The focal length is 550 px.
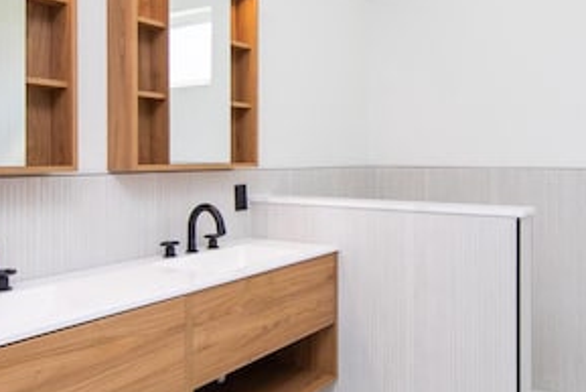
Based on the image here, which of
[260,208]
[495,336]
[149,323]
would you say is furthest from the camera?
[260,208]

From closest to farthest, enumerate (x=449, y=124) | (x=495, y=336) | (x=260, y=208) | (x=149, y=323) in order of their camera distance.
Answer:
(x=149, y=323), (x=495, y=336), (x=260, y=208), (x=449, y=124)

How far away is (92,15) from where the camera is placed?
193 centimetres

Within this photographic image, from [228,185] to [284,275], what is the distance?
66cm

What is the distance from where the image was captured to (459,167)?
3045 mm

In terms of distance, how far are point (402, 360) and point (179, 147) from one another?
3.80 feet

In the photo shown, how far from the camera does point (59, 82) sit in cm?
176

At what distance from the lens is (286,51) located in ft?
9.11

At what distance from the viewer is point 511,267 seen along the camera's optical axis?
176 centimetres

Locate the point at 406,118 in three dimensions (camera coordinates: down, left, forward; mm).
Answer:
(-474, -708, 3247)

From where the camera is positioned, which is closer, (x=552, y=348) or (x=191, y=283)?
(x=191, y=283)

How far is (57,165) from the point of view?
1784 mm

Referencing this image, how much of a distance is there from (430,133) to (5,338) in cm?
248

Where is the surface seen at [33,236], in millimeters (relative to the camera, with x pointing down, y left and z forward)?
(116, 770, 1800)

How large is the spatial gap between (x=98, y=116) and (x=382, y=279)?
3.85 feet

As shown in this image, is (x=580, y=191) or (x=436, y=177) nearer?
(x=580, y=191)

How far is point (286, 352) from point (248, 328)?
26.0 inches

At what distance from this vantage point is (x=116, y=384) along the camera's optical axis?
143cm

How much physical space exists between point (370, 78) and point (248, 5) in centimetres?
122

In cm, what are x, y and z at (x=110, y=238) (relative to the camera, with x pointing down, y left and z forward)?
(14, 61, 201)

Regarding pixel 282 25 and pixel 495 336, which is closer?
pixel 495 336

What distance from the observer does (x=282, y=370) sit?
2.31 m

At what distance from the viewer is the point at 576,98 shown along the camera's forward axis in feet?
8.58
